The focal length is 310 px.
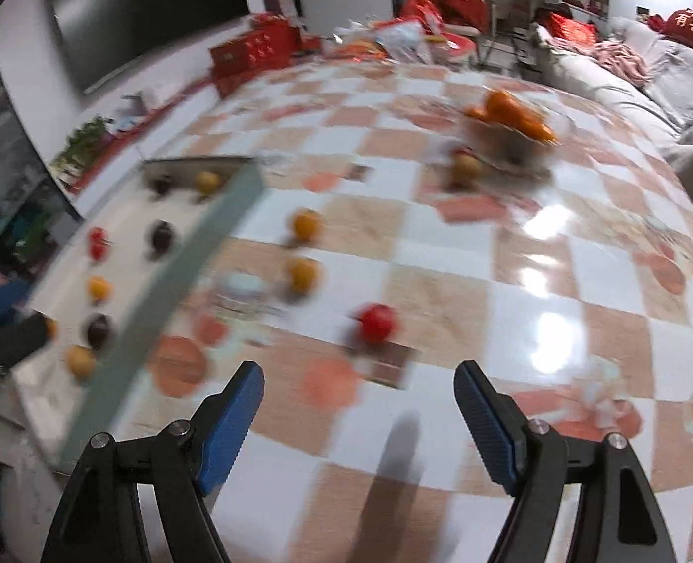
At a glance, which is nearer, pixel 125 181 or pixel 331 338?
pixel 331 338

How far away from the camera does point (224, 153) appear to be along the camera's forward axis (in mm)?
333

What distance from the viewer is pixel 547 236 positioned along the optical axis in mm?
191

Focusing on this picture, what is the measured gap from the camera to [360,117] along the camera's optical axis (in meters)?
0.335

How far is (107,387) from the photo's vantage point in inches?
5.45

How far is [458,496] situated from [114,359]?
0.675 feet

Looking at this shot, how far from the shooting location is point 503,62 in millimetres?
2056

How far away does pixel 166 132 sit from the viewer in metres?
1.618

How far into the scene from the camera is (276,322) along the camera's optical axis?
0.182 m

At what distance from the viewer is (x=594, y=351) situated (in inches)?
5.33

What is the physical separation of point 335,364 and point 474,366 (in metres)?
0.081

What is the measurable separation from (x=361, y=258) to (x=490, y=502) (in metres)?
0.165

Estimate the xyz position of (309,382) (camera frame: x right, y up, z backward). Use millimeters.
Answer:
(-20, -54, -157)

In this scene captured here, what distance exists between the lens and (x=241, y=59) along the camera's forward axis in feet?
5.508

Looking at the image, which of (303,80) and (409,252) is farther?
(303,80)

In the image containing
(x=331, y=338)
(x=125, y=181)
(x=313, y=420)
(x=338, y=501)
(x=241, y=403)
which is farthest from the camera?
(x=125, y=181)

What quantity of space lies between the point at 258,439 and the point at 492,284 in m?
0.164

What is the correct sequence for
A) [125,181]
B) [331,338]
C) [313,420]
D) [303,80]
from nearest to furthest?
1. [313,420]
2. [331,338]
3. [125,181]
4. [303,80]

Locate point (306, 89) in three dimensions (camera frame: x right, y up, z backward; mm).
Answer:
(-70, 318, -431)

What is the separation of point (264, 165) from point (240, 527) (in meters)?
0.307

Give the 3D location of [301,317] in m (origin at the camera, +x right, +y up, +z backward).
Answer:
(-0.027, -0.022, -0.182)

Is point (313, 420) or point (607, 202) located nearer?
point (313, 420)

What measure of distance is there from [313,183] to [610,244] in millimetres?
264
